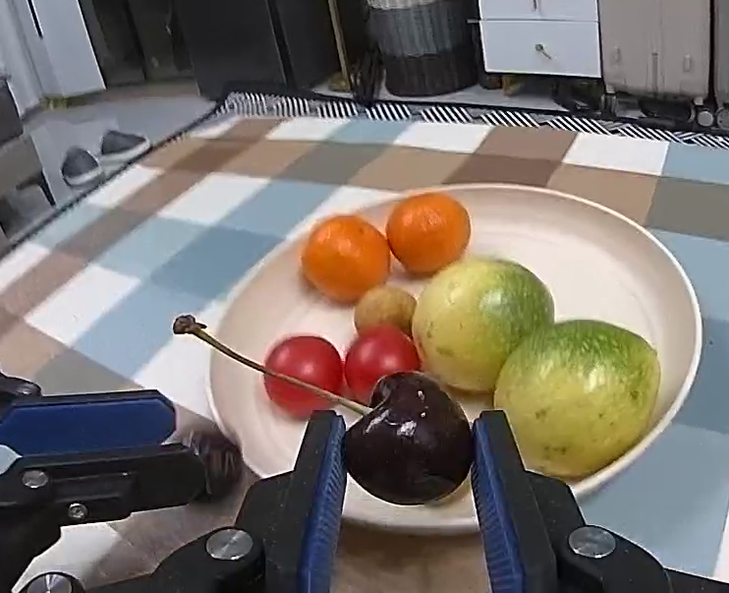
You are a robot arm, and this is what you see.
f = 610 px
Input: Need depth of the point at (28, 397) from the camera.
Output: About 184 mm.
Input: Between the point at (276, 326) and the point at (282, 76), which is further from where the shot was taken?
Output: The point at (282, 76).
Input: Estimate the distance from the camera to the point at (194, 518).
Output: About 230 mm.
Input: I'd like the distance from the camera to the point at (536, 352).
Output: About 198 mm.
